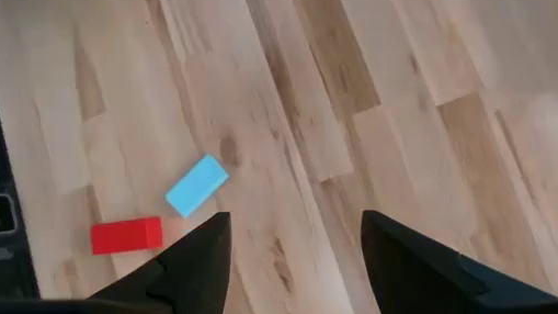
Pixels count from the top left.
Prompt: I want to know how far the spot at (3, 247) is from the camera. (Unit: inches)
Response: roughly 14.3 inches

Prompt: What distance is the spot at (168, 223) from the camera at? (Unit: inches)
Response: roughly 14.1 inches

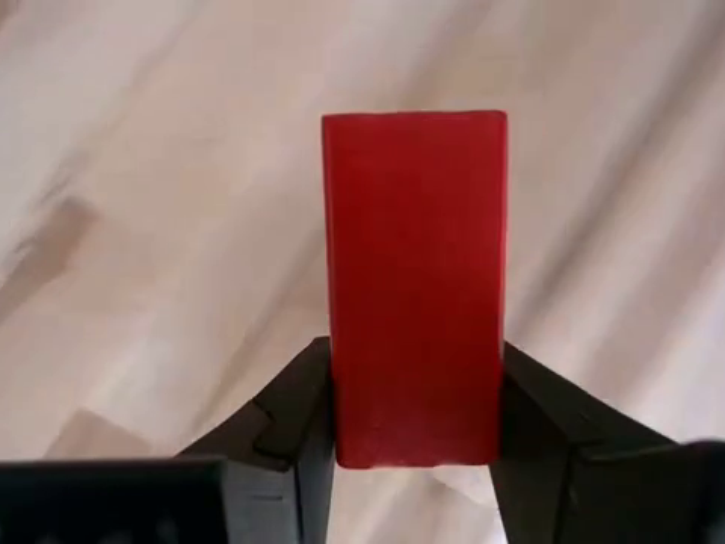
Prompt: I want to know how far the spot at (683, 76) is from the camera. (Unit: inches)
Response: roughly 9.2 inches

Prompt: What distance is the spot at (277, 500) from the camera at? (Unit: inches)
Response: roughly 2.4 inches

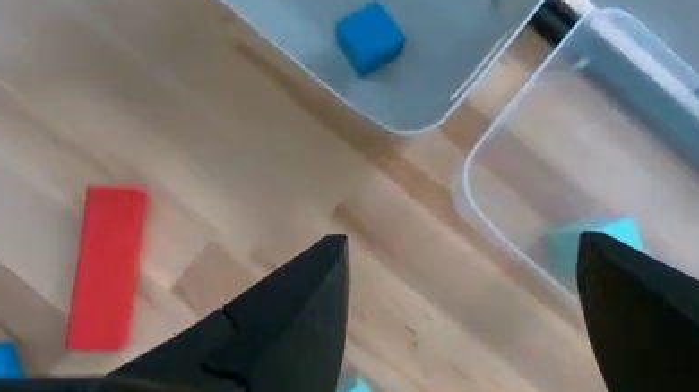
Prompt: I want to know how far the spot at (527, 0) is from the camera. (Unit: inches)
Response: roughly 13.3 inches

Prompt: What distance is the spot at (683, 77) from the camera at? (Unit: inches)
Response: roughly 13.4 inches

